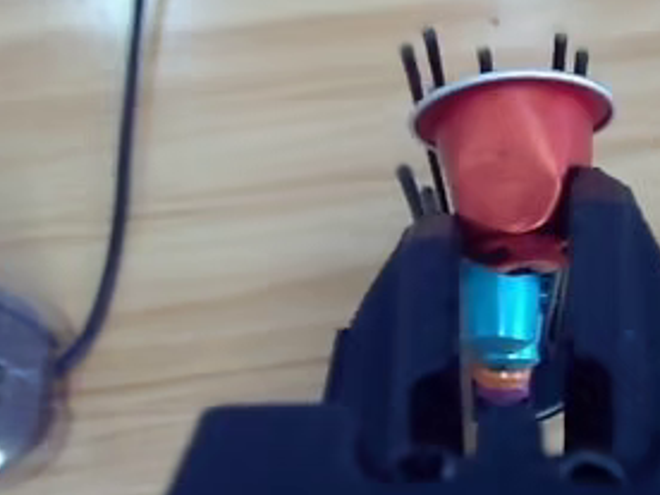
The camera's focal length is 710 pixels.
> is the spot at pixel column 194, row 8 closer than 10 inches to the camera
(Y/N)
N
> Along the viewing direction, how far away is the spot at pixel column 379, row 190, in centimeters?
39
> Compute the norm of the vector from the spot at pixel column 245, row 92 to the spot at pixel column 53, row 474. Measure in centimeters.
22
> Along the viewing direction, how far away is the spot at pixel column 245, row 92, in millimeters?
434
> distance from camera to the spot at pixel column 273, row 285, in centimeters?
39
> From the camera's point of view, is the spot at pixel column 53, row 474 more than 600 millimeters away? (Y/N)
N
